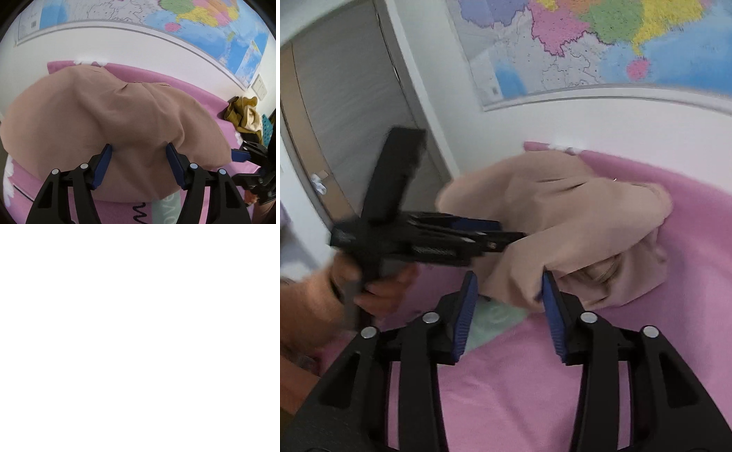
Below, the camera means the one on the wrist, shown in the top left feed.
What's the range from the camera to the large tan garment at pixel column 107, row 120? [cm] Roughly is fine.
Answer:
12cm.
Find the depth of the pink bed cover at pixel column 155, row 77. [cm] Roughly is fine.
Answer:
25cm.
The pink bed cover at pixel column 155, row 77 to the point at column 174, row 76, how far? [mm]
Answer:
64mm.
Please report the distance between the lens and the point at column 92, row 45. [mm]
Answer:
192mm.
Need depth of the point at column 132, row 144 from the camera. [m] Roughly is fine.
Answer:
0.11m.
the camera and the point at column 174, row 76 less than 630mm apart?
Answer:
Yes.
